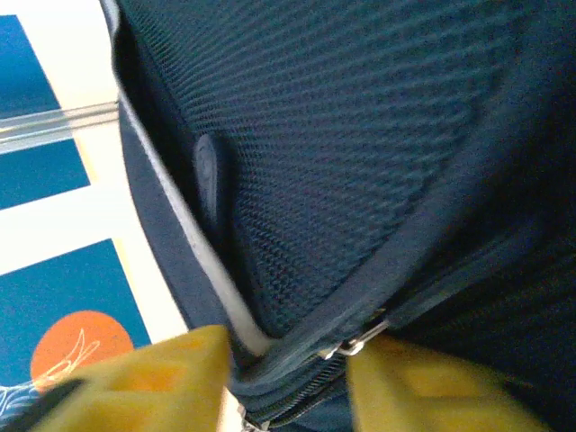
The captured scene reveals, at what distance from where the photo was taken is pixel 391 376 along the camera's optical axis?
66 millimetres

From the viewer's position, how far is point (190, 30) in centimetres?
11.1

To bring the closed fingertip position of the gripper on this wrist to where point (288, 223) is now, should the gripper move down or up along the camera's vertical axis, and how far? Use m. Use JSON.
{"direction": "up", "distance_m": 0.032}

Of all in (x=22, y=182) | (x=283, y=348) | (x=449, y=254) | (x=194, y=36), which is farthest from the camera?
(x=22, y=182)

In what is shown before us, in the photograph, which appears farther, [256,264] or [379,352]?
[256,264]

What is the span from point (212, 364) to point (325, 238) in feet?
0.120

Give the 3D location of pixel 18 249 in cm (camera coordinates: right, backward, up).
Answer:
(-46.8, -61.1, -5.9)

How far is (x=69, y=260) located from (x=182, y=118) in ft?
2.077

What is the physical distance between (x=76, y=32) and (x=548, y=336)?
597 mm

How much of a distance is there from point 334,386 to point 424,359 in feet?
0.098

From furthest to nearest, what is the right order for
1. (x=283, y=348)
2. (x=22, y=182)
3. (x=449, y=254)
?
(x=22, y=182), (x=283, y=348), (x=449, y=254)

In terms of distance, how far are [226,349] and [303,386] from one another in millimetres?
26

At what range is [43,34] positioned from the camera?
460 millimetres

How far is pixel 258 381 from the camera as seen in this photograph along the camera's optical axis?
94 millimetres

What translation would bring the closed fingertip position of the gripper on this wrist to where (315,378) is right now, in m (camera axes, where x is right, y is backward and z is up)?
(0.006, 0.000, -0.010)

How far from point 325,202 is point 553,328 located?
0.155ft

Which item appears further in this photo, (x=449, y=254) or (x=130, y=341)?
(x=130, y=341)

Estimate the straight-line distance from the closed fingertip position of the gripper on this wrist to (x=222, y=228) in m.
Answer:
0.040

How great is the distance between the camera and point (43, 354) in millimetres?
599

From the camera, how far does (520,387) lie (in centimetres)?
6.2

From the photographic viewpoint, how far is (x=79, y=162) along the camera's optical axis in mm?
669

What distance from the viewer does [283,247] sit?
92mm

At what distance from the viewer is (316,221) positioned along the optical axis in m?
0.081

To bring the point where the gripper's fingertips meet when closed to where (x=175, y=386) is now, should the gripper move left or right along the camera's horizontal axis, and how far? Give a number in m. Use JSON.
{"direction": "left", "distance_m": 0.021}

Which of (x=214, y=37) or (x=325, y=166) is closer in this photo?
(x=325, y=166)

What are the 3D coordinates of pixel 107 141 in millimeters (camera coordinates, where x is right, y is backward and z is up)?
(-353, -694, 147)

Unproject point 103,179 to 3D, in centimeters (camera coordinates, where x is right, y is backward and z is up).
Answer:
(-35.4, -67.9, 7.1)
